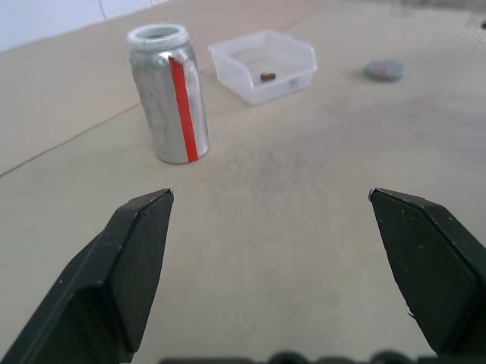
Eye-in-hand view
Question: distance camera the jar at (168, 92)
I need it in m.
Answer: 0.25 m

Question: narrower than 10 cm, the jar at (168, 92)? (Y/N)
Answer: Y

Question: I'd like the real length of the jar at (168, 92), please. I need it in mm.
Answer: 131 mm

